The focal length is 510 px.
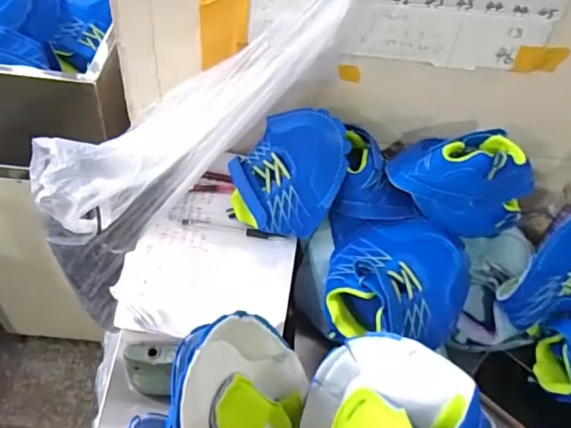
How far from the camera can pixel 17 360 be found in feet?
4.537

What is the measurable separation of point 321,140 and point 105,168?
0.249 meters

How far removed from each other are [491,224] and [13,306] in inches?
44.51

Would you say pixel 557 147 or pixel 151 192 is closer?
pixel 151 192

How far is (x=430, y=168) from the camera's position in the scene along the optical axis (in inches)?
22.08

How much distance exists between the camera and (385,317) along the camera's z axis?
0.576 meters

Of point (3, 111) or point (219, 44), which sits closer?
point (219, 44)

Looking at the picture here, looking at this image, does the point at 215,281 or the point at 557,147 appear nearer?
the point at 215,281

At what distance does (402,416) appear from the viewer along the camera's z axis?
422mm

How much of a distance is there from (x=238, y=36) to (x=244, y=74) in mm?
72

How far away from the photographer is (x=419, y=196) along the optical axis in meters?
0.600

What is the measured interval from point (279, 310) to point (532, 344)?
0.351 meters

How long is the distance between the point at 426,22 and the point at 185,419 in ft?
1.598

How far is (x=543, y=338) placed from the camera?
0.674m

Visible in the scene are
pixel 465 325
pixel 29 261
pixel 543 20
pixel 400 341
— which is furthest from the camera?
pixel 29 261

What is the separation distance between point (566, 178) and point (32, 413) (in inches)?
52.36

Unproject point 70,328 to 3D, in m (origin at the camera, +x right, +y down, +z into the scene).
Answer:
(-0.554, 0.294, 1.297)

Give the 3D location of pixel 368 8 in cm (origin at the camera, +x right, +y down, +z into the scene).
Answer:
(8.9, -22.3, 54.6)

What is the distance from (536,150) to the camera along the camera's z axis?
0.712 metres

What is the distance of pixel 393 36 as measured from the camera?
0.595 meters

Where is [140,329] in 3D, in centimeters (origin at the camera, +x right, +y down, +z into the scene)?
(-16.1, 12.9, 56.4)

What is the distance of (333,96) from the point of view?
665mm

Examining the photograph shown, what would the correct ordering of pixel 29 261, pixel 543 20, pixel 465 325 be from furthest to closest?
pixel 29 261, pixel 465 325, pixel 543 20
